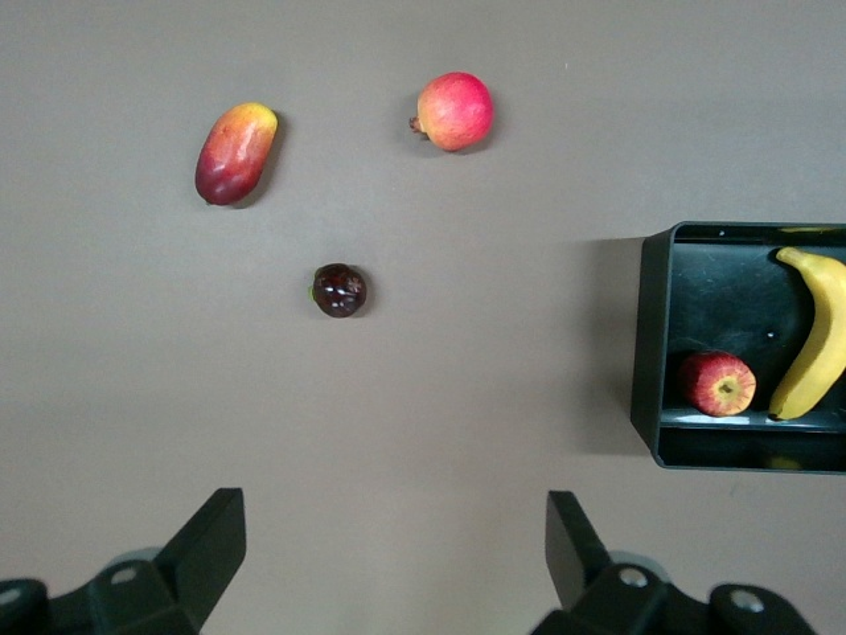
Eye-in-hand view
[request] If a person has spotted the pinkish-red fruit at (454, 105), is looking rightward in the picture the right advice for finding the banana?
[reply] Yes.
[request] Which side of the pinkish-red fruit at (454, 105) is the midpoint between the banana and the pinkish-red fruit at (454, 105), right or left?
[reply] Right.
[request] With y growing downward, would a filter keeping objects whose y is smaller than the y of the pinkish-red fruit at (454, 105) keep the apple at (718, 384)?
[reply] No.
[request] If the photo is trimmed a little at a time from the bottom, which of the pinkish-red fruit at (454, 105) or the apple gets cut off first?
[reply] The apple.
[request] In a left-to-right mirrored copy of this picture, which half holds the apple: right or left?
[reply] Left.
